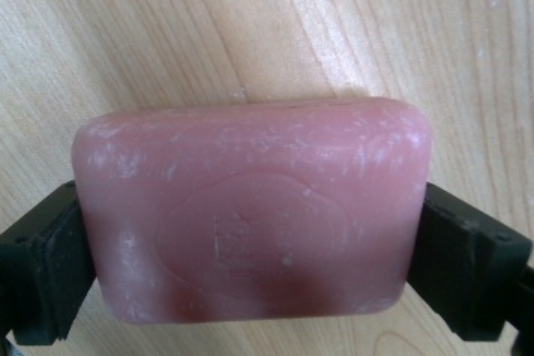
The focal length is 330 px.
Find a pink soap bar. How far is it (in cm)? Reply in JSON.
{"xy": [251, 202], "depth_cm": 6.4}
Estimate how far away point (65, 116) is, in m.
0.093
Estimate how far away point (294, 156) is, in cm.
6.1
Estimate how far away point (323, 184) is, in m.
0.063
